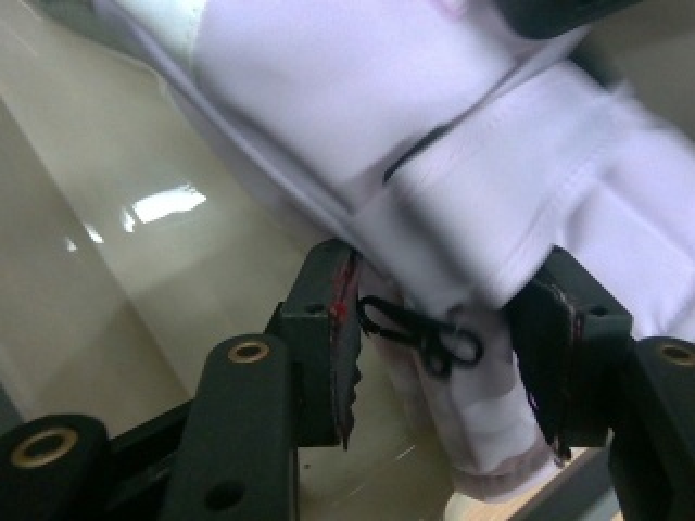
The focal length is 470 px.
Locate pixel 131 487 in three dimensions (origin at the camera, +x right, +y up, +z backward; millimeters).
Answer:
(-28, -29, -63)

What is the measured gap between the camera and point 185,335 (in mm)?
167

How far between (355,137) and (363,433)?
119mm

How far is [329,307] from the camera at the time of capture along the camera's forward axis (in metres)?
0.078

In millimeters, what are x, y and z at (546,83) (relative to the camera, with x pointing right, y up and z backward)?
(46, 41, -105)

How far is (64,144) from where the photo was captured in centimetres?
17.1

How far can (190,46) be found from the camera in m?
0.105

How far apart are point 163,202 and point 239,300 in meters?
0.044

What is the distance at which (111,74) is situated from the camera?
0.578 ft

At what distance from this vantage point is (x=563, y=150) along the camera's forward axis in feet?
0.315

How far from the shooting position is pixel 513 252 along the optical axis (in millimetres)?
82

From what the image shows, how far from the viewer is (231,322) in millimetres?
170

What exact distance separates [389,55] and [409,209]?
0.111 feet

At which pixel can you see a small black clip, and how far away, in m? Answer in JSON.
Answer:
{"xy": [420, 333], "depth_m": 0.100}

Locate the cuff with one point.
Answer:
(583, 218)

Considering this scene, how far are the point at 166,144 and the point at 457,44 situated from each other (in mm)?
115

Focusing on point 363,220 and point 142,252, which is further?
point 142,252

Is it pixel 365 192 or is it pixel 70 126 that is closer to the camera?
pixel 365 192

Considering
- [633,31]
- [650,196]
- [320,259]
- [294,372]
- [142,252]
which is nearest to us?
[294,372]
